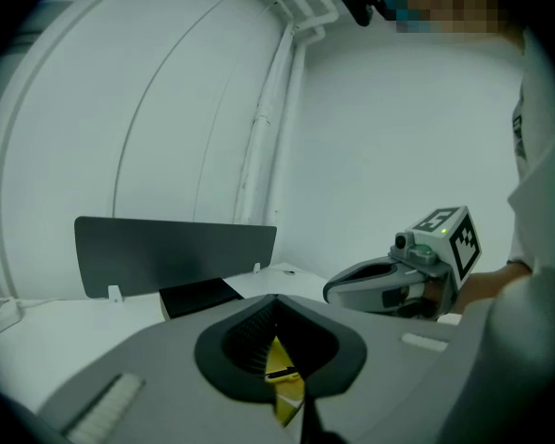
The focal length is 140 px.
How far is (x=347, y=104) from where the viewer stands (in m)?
0.77

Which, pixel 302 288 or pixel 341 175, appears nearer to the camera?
pixel 302 288

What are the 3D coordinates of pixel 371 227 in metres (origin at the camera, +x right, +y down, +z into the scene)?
(0.518, 0.029, 0.701)

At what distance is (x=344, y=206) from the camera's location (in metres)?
0.78

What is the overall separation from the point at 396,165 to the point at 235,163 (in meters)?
0.88

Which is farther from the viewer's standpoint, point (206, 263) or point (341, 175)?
point (341, 175)

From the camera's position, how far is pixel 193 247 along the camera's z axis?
441mm

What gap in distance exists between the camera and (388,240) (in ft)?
2.14

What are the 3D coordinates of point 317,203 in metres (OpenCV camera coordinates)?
(0.253, -0.118, 0.867)

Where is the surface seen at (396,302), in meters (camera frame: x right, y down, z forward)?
(0.113, 0.076, 0.100)

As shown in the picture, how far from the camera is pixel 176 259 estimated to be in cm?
39.7

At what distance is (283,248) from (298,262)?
14.5cm

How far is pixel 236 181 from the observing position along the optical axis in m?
0.68

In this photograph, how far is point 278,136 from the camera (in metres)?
0.84

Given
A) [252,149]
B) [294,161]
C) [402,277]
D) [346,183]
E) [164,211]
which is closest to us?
[402,277]

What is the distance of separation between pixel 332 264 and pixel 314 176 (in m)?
0.56

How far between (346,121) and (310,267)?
99.6cm

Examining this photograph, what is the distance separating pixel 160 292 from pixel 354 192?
95.4 centimetres

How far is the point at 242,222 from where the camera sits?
25.45 inches

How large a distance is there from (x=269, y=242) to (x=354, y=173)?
64.0cm

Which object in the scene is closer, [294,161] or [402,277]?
[402,277]

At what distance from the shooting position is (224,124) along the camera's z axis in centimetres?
56.5

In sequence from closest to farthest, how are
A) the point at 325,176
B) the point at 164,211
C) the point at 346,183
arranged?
the point at 164,211, the point at 346,183, the point at 325,176
